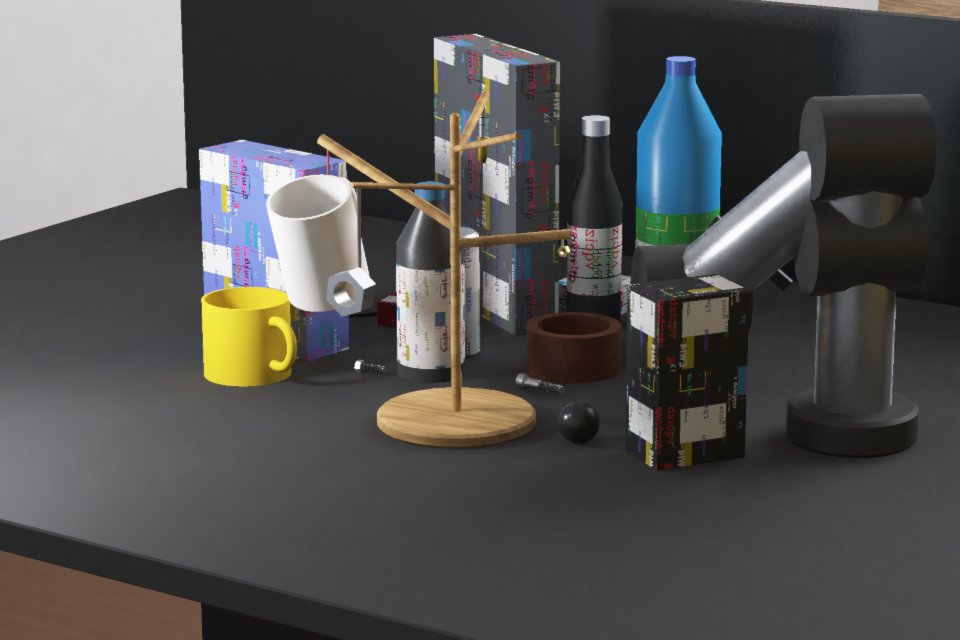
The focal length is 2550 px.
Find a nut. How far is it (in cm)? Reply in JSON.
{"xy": [341, 295], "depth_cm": 235.8}
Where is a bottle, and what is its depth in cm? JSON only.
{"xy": [595, 228], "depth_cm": 275.6}
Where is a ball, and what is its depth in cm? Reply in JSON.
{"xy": [578, 422], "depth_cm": 239.6}
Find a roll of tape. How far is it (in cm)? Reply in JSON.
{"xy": [573, 347], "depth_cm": 259.3}
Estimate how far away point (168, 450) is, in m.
2.401
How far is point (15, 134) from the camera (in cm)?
496.6
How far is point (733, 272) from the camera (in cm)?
242.6
